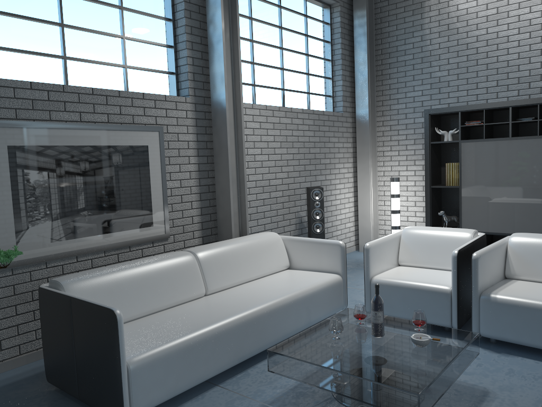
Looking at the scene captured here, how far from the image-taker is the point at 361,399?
91.2 inches

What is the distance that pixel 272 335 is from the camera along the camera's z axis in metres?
3.30

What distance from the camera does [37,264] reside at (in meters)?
3.40

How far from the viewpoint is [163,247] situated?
4258mm

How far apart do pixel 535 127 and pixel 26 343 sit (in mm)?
5477

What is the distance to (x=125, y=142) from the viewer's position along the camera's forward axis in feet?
12.8

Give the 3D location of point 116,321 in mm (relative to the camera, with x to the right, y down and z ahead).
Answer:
(-773, 593, 2351)

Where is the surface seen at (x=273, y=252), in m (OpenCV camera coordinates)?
(0.03, 0.44, 4.24)

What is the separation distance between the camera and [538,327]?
3.08 meters

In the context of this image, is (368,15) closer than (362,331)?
No

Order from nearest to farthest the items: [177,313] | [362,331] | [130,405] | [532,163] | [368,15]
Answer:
1. [130,405]
2. [362,331]
3. [177,313]
4. [532,163]
5. [368,15]

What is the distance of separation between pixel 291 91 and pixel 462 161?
2.24 meters

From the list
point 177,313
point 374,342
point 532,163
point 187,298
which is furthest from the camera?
point 532,163

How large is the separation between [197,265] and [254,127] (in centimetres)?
209

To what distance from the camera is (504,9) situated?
222 inches

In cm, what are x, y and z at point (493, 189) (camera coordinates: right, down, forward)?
(253, -15, 535)

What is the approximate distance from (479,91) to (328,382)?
4.72 m

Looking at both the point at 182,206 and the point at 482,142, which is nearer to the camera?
the point at 182,206

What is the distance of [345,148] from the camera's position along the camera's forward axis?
6672 millimetres

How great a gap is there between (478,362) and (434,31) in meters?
4.59

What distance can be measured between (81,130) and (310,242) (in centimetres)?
212

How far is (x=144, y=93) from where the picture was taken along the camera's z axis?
160 inches

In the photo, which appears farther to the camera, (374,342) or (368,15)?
(368,15)
